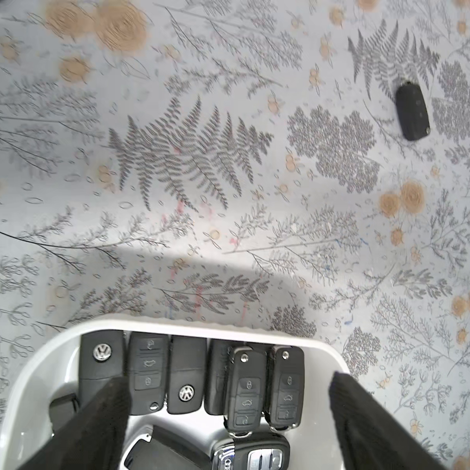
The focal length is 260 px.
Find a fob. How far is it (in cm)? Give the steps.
Position in the image: (188, 348)
Endpoints: (168, 374), (204, 377)
Size in the image = √((204 − 168)² + (377 − 374)²) = 36 px
Real size ≈ 3.1 cm
Depth = focal length × real size ÷ size in the image = 260 × 3.1 ÷ 36 = 22.4 cm
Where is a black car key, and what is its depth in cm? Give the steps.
Position in the image: (149, 346)
Endpoints: (128, 373), (166, 375)
Size in the image = √((166 − 128)² + (375 − 373)²) = 38 px
Real size ≈ 3.0 cm
Depth = focal length × real size ÷ size in the image = 260 × 3.0 ÷ 38 = 20.5 cm
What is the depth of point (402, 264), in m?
0.329
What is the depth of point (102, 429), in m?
0.076
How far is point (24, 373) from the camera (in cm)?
14.9
